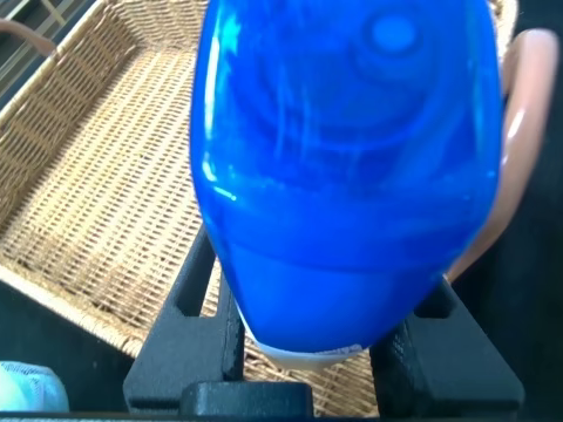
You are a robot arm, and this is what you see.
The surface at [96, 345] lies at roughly 284 millimetres from the camera.
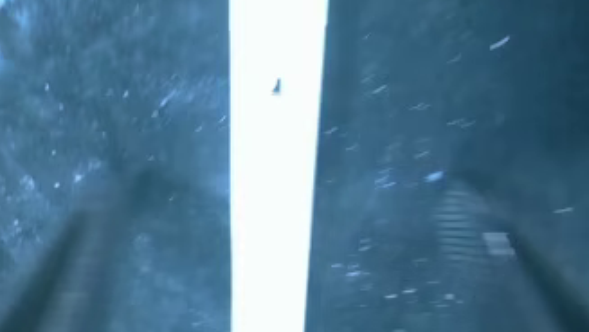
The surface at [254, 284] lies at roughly 132 millimetres from the camera.
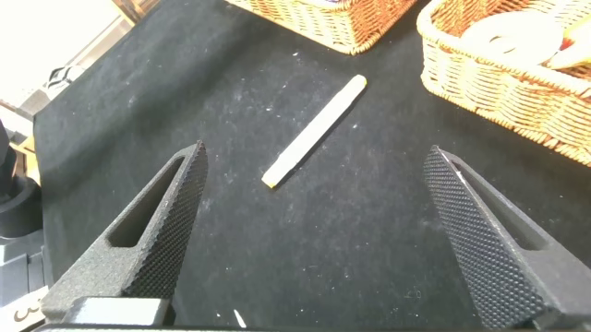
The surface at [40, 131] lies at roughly 614 millimetres from the camera.
